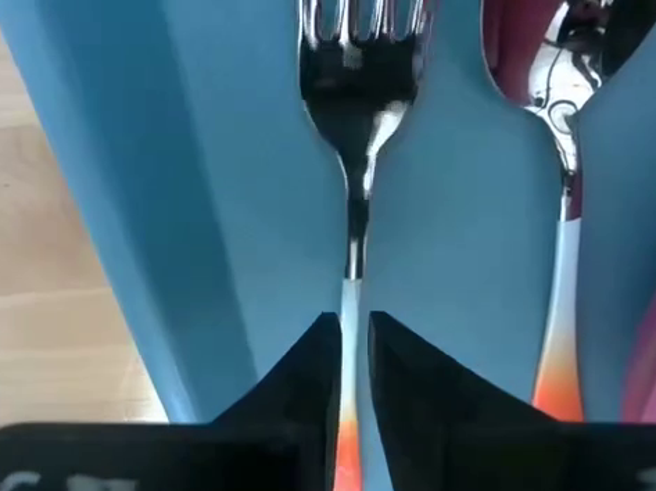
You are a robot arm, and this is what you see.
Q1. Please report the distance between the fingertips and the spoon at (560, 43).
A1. 75 mm

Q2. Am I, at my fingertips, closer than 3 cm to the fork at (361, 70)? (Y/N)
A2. N

